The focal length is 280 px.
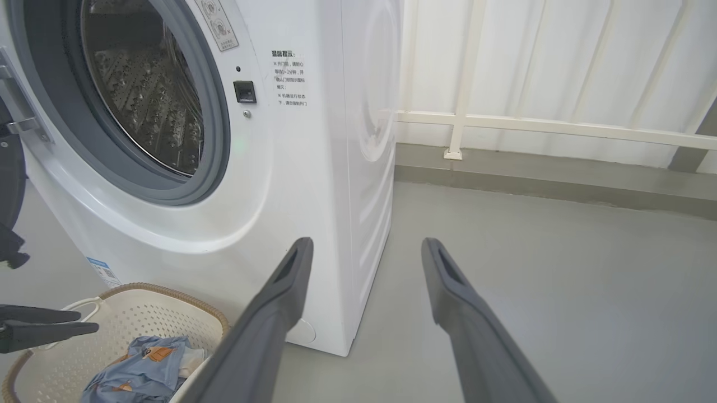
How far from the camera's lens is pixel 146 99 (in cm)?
51.2

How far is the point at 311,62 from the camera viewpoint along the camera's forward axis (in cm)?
22.6

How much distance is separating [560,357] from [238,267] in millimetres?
588

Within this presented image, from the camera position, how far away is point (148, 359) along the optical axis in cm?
39.9

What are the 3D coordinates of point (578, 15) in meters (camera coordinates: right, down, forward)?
(0.670, -0.555, 0.798)

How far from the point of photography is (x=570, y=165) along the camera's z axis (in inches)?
40.67

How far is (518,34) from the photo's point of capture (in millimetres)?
876

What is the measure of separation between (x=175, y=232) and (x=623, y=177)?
53.27 inches

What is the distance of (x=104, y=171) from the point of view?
16.22 inches

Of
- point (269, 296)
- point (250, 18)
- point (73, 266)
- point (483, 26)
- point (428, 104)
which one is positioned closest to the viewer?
point (269, 296)

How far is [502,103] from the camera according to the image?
39.10 inches

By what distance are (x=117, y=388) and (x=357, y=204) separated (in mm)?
420

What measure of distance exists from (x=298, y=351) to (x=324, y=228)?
0.33 m

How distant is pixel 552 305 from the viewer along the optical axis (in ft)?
1.94

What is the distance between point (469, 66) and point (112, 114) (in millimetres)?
959

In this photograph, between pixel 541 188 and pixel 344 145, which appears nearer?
pixel 344 145

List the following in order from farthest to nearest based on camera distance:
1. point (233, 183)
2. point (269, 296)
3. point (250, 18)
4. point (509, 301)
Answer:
point (509, 301)
point (233, 183)
point (250, 18)
point (269, 296)

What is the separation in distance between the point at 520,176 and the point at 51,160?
47.80 inches

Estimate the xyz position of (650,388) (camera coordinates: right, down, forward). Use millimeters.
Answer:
(499, 323, 432)

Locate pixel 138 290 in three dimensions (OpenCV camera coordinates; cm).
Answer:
(-39.8, 16.7, 49.2)

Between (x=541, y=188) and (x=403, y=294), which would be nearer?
(x=403, y=294)

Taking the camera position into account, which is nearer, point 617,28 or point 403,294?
point 403,294

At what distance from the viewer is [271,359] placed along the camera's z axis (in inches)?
2.60
